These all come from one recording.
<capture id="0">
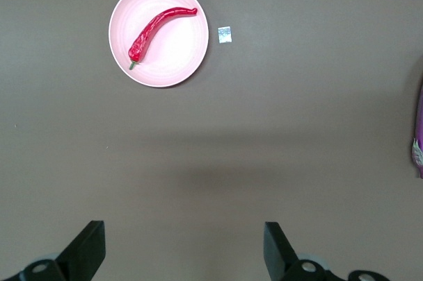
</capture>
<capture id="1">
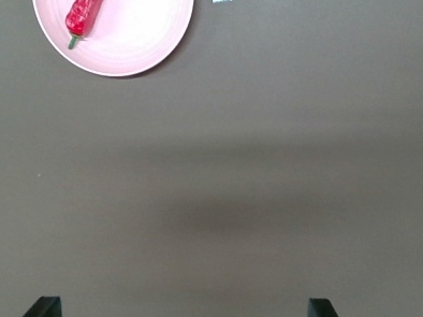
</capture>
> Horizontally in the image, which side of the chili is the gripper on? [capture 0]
Right
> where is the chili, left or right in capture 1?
Left
